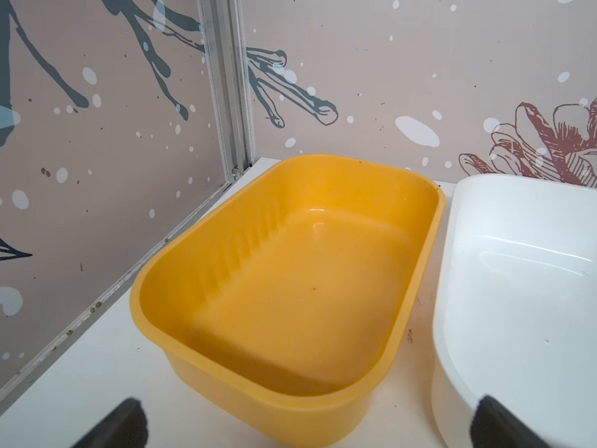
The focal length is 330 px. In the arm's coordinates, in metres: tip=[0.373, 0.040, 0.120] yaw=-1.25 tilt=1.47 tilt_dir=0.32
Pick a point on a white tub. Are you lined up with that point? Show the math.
White tub: pixel (576, 317)
Where the gripper would land if lowered straight down: below the picture
Error right in the picture ≈ 0.211 m
Error up in the picture ≈ 0.123 m
Picture right, in the arm's axes = (cos(yaw), sin(yaw)) = (cos(-1.25), sin(-1.25)) = (0.315, -0.949)
Picture up, in the arm's axes = (-sin(yaw), cos(yaw)) = (0.949, 0.315)
Move = error right × picture right + error up × picture up = 0.211 × (0.315, -0.949) + 0.123 × (0.949, 0.315) = (0.183, -0.161) m
Goal = tip + move = (0.373, 0.040) + (0.183, -0.161) = (0.556, -0.121) m
Distance to move = √(0.183² + (-0.161)²) = 0.244 m
Lined up (within 0.02 m)? 0.244 ≥ 0.02, so no
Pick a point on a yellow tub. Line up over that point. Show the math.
Yellow tub: pixel (294, 291)
Where the gripper would land if lowered straight down: below the picture
Error right in the picture ≈ -0.006 m
Error up in the picture ≈ 0.162 m
Picture right, in the arm's axes = (cos(yaw), sin(yaw)) = (cos(-1.25), sin(-1.25)) = (0.315, -0.949)
Picture up, in the arm's axes = (-sin(yaw), cos(yaw)) = (0.949, 0.315)
Move = error right × picture right + error up × picture up = -0.006 × (0.315, -0.949) + 0.162 × (0.949, 0.315) = (0.152, 0.057) m
Goal = tip + move = (0.373, 0.040) + (0.152, 0.057) = (0.525, 0.097) m
Distance to move = √(0.152² + 0.057²) = 0.162 m
Already lined up (within 0.02 m)? 0.162 ≥ 0.02, so no
